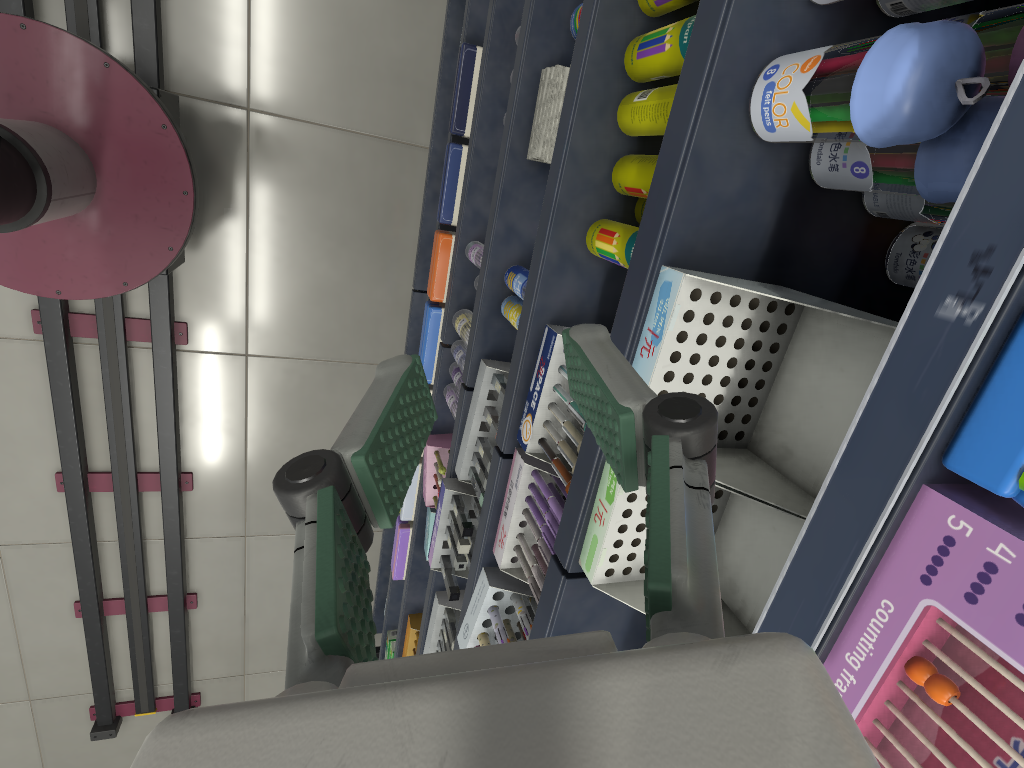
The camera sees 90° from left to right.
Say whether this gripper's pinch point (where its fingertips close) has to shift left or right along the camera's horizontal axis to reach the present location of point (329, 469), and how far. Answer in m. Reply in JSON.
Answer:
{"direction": "left", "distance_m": 0.037}

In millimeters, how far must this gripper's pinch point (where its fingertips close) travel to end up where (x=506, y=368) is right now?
610

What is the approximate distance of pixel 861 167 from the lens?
1.038 feet

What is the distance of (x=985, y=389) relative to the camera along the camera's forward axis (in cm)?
17.8

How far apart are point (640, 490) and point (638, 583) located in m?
0.093

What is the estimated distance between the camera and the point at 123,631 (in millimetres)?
1622

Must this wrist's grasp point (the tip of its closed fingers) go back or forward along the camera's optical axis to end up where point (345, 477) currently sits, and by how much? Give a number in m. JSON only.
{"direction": "back", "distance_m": 0.039}

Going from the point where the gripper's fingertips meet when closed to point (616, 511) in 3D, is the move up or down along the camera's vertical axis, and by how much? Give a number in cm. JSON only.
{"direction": "down", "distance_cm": 9.6}

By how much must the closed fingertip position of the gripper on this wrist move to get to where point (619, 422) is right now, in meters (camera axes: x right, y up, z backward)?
(0.029, -0.007, 0.041)

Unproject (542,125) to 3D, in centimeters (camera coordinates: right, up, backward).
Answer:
(3.8, 32.4, -64.9)

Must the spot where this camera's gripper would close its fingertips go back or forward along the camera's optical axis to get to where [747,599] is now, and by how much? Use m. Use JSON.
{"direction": "forward", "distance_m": 0.247}

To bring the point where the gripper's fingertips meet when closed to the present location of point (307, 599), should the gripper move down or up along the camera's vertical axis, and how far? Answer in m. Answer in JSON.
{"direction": "down", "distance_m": 0.035}

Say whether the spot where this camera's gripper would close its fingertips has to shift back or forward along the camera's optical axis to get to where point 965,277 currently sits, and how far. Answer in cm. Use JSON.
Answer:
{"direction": "forward", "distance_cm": 2.0}

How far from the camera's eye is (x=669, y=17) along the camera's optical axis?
480mm

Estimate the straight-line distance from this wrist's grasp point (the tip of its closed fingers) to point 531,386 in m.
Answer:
0.431

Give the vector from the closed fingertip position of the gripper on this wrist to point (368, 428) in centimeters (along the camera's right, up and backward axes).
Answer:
(-3.1, -0.9, 2.9)

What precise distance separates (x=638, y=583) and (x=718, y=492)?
0.101 metres

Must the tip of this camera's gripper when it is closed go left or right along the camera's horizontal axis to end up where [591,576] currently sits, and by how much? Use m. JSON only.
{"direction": "right", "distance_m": 0.069}

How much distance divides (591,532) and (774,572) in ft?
0.447

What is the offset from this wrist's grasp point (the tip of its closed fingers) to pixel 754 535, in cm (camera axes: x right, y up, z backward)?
(19.2, -11.5, -24.3)
